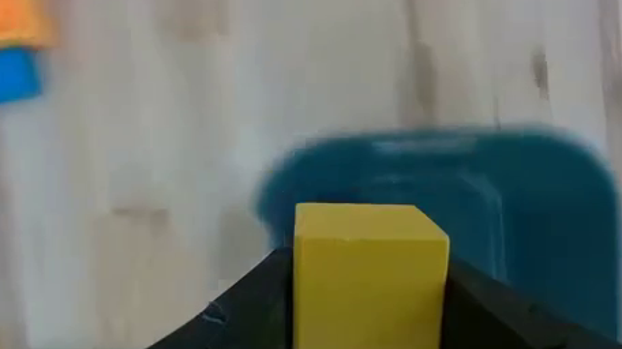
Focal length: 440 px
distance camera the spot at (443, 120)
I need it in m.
0.249m
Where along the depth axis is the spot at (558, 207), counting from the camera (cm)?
19.8cm
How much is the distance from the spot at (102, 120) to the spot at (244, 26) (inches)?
3.7in
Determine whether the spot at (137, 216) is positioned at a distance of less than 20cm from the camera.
no
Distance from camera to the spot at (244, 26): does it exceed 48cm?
no
